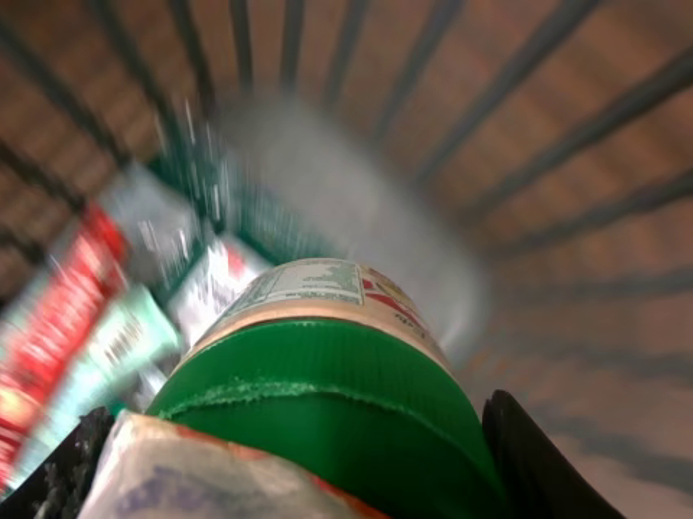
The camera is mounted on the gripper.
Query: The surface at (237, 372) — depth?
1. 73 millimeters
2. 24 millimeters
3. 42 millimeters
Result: 1
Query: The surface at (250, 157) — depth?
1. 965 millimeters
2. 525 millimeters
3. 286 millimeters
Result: 3
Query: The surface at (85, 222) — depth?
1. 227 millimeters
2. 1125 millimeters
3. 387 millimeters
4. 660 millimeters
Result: 1
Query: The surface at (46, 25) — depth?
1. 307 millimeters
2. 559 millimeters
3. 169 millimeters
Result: 3
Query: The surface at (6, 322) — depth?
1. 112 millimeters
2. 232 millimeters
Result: 2
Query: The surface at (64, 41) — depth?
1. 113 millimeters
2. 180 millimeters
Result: 2
